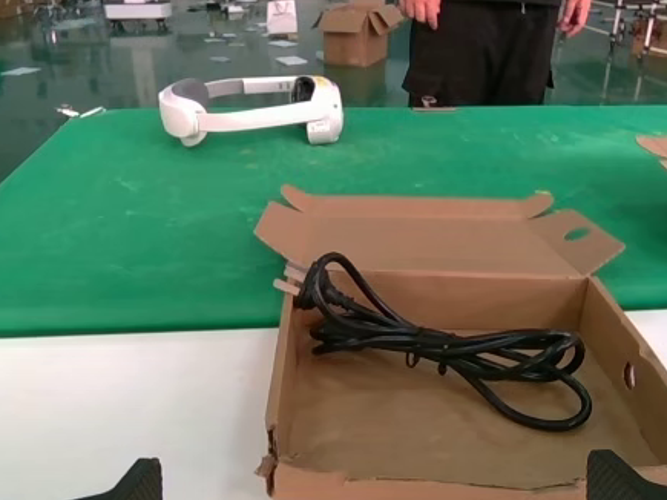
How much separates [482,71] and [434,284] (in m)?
0.95

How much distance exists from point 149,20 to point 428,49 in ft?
16.15

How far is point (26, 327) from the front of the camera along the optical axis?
1.552 feet

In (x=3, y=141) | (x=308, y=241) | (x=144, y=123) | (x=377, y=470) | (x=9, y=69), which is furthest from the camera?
(x=9, y=69)

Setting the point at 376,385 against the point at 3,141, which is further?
the point at 3,141

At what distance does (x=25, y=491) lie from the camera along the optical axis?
1.105ft

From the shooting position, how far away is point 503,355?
41.1cm

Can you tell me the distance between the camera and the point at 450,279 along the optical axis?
1.459 feet

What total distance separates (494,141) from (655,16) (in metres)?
4.19

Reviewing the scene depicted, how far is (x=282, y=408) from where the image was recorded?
339 millimetres

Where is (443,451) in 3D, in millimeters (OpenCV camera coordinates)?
(65, 118, 360)

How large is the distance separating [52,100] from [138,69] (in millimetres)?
749

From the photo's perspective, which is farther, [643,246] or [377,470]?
[643,246]

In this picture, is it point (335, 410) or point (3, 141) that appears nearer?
point (335, 410)

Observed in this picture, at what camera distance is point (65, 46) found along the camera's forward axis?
4.72 metres

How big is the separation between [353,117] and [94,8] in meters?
5.95

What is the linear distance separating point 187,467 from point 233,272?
0.22 metres

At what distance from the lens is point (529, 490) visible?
0.979 feet

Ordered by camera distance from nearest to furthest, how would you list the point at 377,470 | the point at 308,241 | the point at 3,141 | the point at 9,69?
1. the point at 377,470
2. the point at 308,241
3. the point at 3,141
4. the point at 9,69

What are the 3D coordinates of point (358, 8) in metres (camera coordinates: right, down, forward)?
(0.174, -1.703, 4.148)

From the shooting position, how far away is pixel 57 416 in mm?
389

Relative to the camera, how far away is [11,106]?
3.47 metres

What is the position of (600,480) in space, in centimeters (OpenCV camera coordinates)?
(6.5, 5.6, 14.9)
